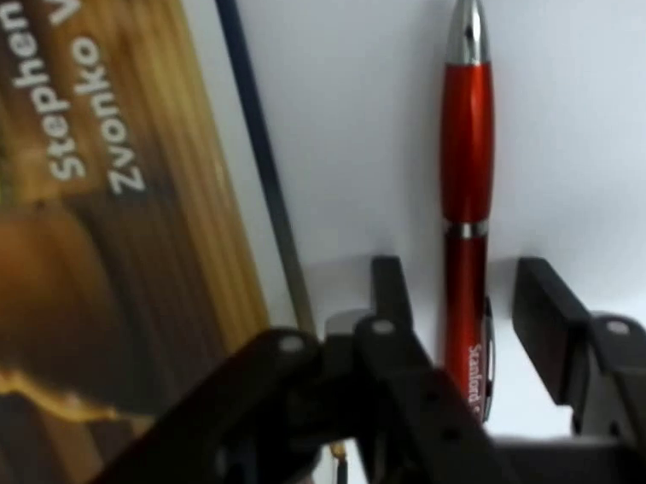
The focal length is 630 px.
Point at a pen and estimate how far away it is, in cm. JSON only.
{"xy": [468, 79], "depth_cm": 14.1}
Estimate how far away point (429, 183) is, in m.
0.162
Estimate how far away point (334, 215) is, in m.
0.168
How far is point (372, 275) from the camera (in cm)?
15.5
